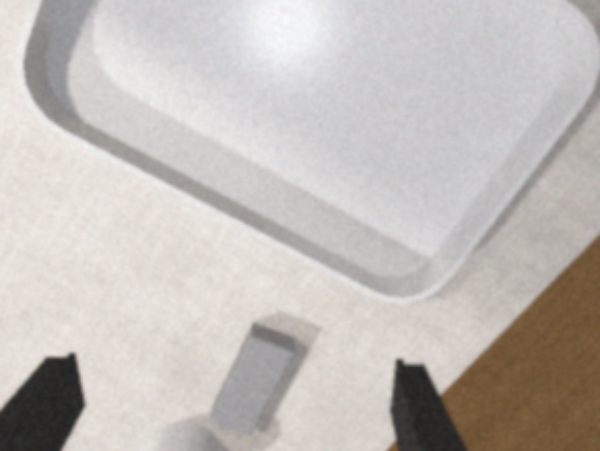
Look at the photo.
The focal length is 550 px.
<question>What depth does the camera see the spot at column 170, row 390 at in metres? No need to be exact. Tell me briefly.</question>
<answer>Roughly 0.43 m.</answer>
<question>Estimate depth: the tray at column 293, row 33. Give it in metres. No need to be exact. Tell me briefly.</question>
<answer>Around 0.34 m.</answer>
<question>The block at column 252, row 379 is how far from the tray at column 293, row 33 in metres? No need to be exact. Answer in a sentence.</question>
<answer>My estimate is 0.24 m.</answer>
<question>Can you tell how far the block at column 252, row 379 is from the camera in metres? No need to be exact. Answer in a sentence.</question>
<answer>It's roughly 0.40 m from the lens.</answer>
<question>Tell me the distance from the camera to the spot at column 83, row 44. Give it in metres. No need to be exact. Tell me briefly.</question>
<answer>Estimated at 0.34 m.</answer>
